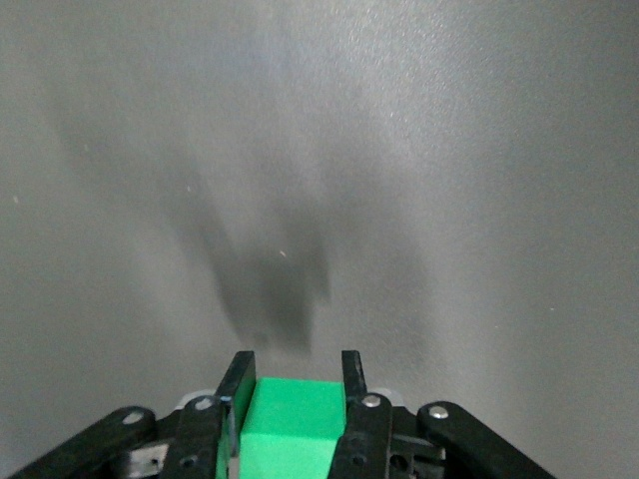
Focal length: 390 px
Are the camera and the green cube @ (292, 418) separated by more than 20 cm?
no
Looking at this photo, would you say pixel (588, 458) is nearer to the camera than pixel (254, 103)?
no
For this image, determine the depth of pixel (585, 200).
I'd say 16.7 cm.
